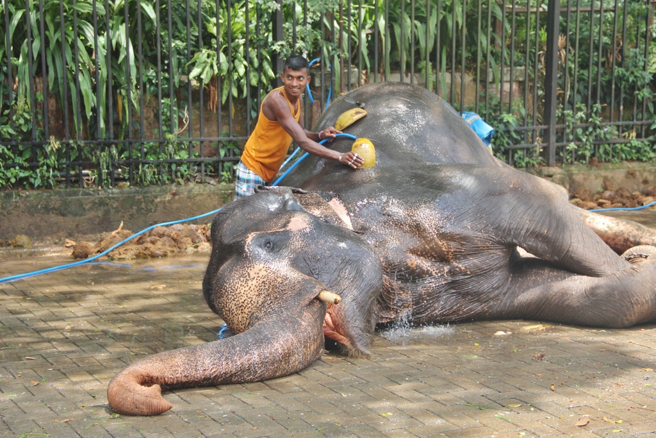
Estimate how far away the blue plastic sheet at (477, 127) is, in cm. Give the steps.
Edges: (463, 111), (490, 143)
True size: about 34.2 cm
Size in pixels = sqrt((490 - 463)^2 + (143 - 111)^2) = 42 px
Focal length: about 830 px
Depth = focal length * true size / size in pixels = 830 * 34.2 / 42 = 675.9 cm
